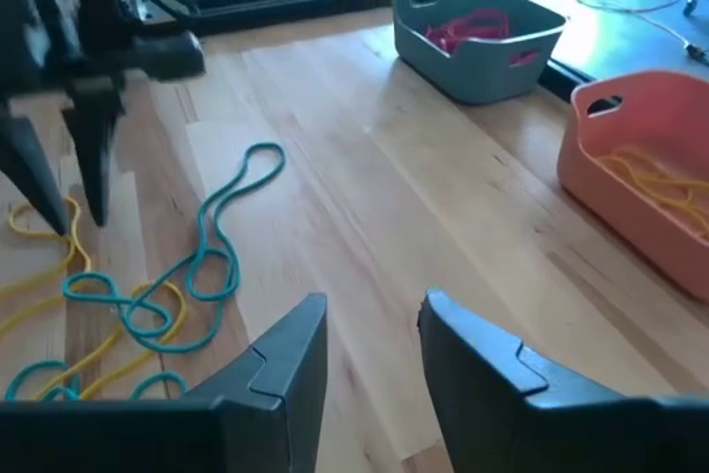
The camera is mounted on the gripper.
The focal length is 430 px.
If we cropped this photo down to only its left half, would the teal basket near (478, 74) still be in it?
Answer: no
If each half of the frame held a separate inventory, which half's inventory, right or left, would be missing the orange basket near (679, 118)?
Answer: left
